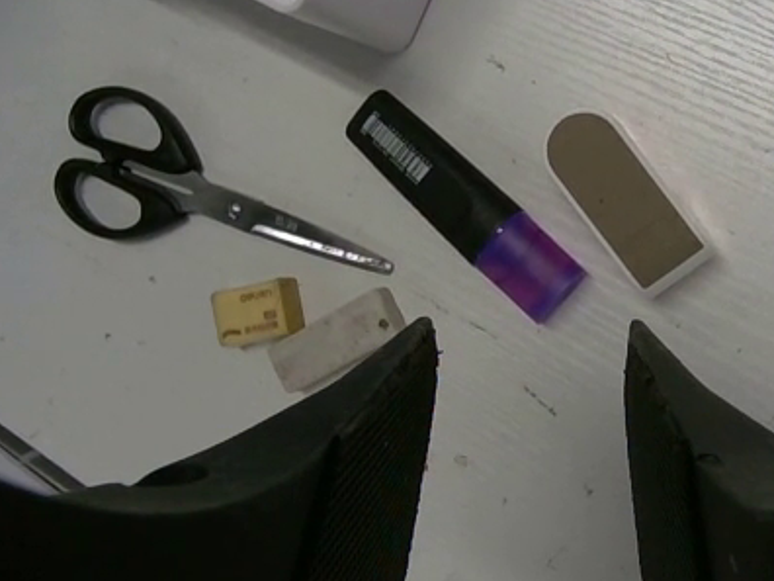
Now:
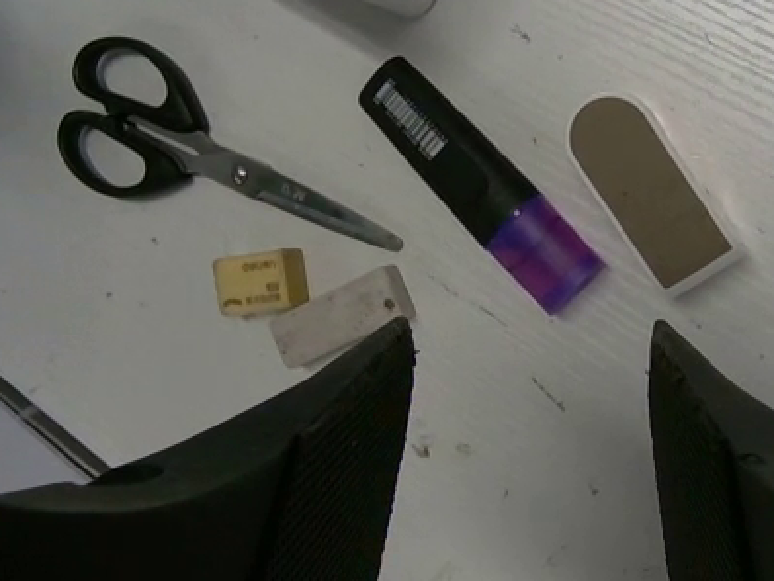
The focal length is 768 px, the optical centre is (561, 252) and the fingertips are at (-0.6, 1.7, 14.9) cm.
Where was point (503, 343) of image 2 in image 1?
[493, 354]
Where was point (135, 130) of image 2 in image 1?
[131, 174]
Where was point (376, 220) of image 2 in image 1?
[367, 245]
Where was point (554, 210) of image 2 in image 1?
[535, 225]
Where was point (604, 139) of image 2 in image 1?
[580, 153]
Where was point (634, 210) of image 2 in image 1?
[610, 217]
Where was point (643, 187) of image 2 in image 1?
[618, 195]
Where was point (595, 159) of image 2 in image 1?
[572, 172]
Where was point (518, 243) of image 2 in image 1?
[504, 258]
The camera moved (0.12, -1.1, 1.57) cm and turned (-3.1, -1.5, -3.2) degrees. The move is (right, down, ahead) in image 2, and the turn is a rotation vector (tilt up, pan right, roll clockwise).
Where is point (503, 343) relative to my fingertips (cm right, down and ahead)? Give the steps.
Same point in image 1: (493, 354)
Lens distortion: small
Without the rotation = (493, 354) rotated by (3.1, 1.5, 3.2) degrees = (509, 308)
Parallax in y = 308 - 343 = -35 px
Pixels from centre = 308 - 252 = 56 px
Depth = (focal length · move down - pixels from centre · move ahead) / parallax = (768 · (-1.1) - 56 · 1.57) / (-35) = (-844.8 - 87.92) / (-35) = -932.72 / (-35) = 26.6 cm
Right of the camera = (x - centre x) · depth / focal length = (503 - 561) · 26.6 / 768 = -2.0 cm
Down from the camera = (y - centre y) · depth / focal length = (343 - 252) · 26.6 / 768 = 3.2 cm
From the fingertips = (right, down, depth) - fingertips = (-2.0, 3.2, 26.6) - (-0.6, 1.7, 14.9) = (-1.4, 1.5, 11.7) cm
Would the fingertips close on that exact spot? no
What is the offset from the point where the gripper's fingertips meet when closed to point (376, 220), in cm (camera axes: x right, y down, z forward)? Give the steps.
Same point in image 1: (367, 245)
Lens distortion: small
Without the rotation = (367, 245) rotated by (3.1, 1.5, 3.2) degrees = (390, 193)
Parallax in y = 193 - 220 = -27 px
Pixels from centre = 193 - 252 = -59 px
Depth = (focal length · move down - pixels from centre · move ahead) / parallax = (768 · (-1.1) - (-59) · 1.57) / (-27) = (-844.8 - (-92.63)) / (-27) = -752.17 / (-27) = 27.9 cm
Right of the camera = (x - centre x) · depth / focal length = (376 - 561) · 27.9 / 768 = -6.7 cm
Down from the camera = (y - centre y) · depth / focal length = (220 - 252) · 27.9 / 768 = -1.2 cm
From the fingertips = (right, down, depth) - fingertips = (-6.7, -1.2, 27.9) - (-0.6, 1.7, 14.9) = (-6.1, -2.9, 13.0) cm
Would the fingertips close on that exact spot? no
